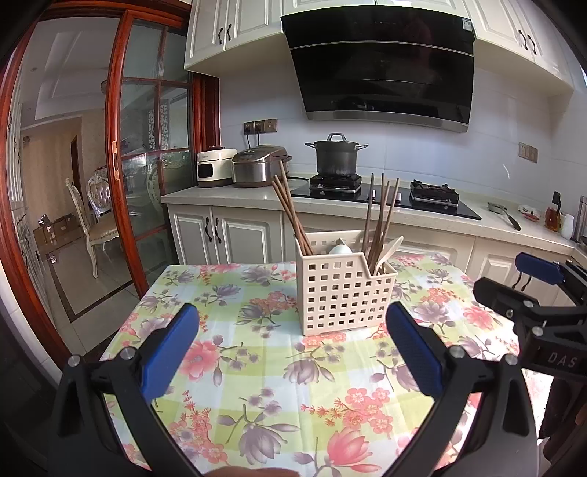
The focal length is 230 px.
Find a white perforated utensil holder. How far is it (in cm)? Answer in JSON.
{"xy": [339, 295], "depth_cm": 31.4}
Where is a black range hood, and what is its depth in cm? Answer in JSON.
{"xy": [365, 62], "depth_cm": 77.7}
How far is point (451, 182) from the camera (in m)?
1.024
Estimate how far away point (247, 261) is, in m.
1.067
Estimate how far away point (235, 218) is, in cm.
99.5
